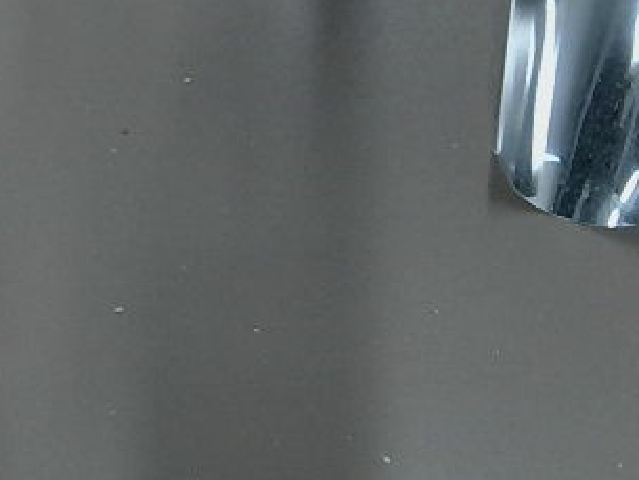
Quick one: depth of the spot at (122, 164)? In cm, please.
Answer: The depth is 39 centimeters.
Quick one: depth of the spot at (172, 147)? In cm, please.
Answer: The depth is 38 centimeters.
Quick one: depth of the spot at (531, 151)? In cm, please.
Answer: The depth is 36 centimeters.
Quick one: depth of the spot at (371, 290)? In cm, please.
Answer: The depth is 38 centimeters.
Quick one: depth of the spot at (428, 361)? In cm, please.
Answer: The depth is 37 centimeters.
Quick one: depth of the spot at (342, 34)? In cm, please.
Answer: The depth is 38 centimeters.
